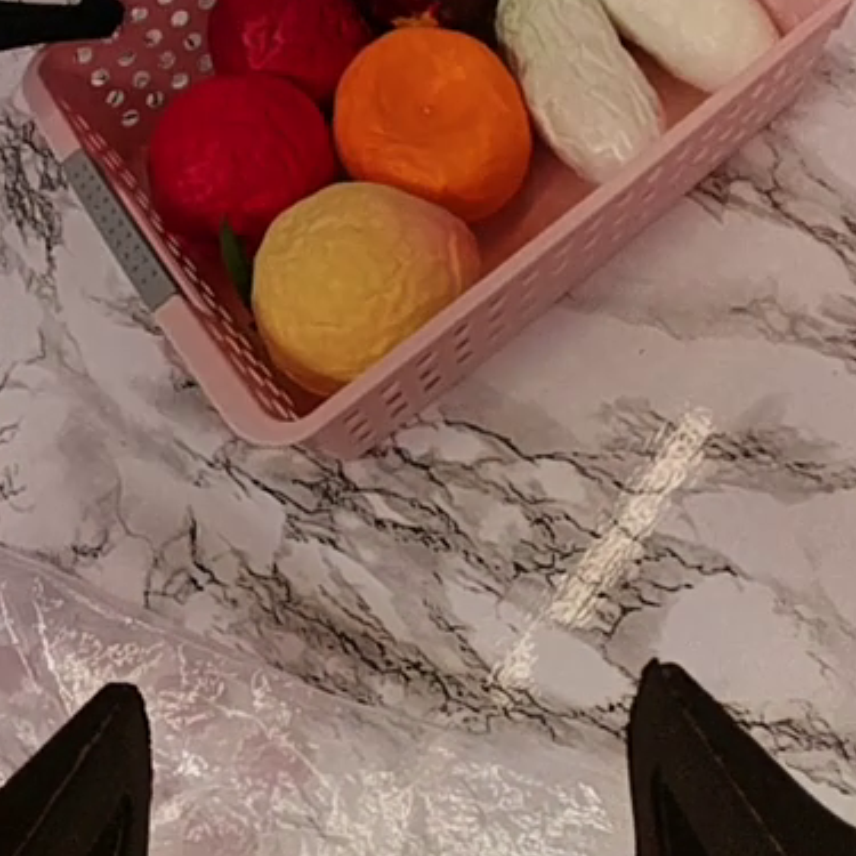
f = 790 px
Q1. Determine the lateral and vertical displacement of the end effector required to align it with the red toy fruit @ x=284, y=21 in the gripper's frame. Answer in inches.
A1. 1.4 in left / 2.6 in up.

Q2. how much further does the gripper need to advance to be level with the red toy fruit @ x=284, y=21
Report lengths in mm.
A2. 261 mm.

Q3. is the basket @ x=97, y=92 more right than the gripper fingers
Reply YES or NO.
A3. NO.

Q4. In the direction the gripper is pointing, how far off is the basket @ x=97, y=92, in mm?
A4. 264 mm.

